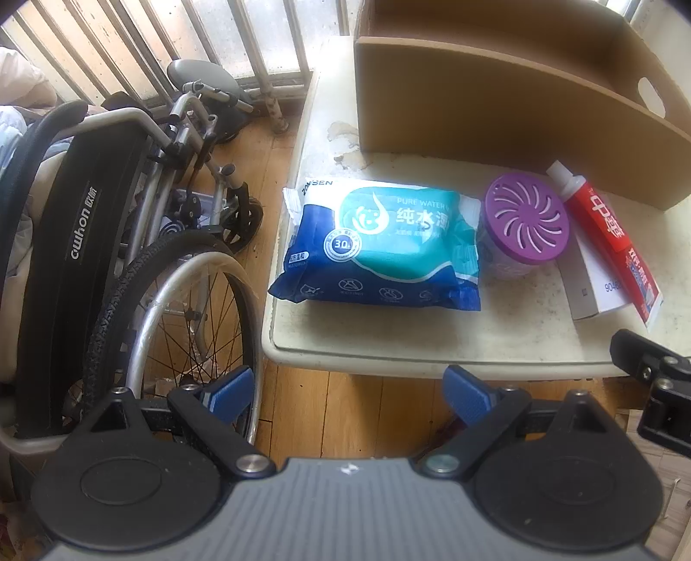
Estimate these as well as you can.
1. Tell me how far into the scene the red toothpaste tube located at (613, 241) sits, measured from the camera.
Along the camera's viewing axis, the red toothpaste tube located at (613, 241) is 17.8 cm out.
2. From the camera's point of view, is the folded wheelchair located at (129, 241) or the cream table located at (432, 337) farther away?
Between the cream table located at (432, 337) and the folded wheelchair located at (129, 241), the one lying at greater depth is the folded wheelchair.
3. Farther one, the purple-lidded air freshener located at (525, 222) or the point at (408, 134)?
Depth comparison of the purple-lidded air freshener located at (525, 222) and the point at (408, 134): the farther is the point at (408, 134).
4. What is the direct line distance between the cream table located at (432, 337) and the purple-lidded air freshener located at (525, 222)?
The distance separating the cream table located at (432, 337) and the purple-lidded air freshener located at (525, 222) is roughly 10.7 cm.
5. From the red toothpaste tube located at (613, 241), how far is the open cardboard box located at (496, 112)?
The 3D distance between the red toothpaste tube located at (613, 241) and the open cardboard box located at (496, 112) comes to 13.2 cm.
